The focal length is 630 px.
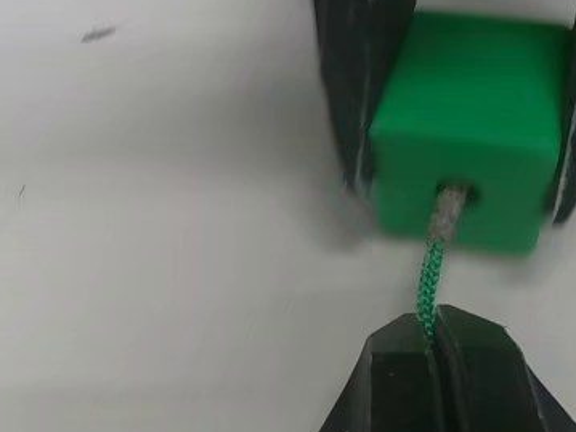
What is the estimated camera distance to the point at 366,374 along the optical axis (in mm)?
74

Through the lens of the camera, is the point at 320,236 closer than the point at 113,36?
Yes

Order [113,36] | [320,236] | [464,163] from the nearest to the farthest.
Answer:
1. [464,163]
2. [320,236]
3. [113,36]

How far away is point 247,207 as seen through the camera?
11.7 cm

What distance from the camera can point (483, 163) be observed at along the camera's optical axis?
90 millimetres

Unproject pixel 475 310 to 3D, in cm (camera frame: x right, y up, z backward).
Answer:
(3.0, -1.5, -9.9)

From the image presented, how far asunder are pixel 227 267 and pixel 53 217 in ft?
0.11

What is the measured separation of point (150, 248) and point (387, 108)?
0.05 meters

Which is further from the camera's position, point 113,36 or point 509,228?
point 113,36

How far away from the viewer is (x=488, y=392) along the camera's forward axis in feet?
0.22

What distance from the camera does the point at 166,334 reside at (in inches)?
4.01

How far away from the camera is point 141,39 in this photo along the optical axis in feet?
0.50

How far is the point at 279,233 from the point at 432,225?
0.090ft

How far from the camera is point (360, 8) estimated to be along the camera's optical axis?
91mm

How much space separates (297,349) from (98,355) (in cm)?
3.1

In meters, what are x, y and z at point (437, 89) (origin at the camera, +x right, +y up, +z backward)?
(0.022, 0.019, -0.094)

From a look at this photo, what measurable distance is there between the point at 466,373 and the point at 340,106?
4.3cm

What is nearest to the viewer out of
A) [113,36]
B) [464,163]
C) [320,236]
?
[464,163]

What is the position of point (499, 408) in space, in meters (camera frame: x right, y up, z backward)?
(0.022, -0.020, -0.064)

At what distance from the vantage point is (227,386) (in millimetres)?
95

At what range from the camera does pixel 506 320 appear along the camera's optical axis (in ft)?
0.32

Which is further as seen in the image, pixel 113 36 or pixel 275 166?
pixel 113 36

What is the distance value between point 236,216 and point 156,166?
0.02 m
